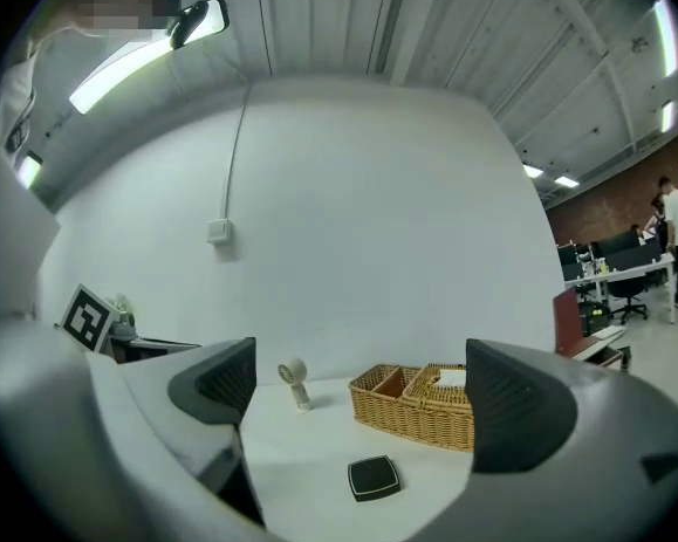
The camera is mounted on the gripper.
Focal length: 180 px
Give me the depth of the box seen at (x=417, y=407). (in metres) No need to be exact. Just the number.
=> 0.24
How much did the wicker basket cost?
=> Can't tell the basket's price from a photo.
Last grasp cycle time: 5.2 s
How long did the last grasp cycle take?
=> 5.2 s
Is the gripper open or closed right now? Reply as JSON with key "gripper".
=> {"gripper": "open"}
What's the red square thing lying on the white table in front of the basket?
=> It's black, not red; a flat square item with a light border.
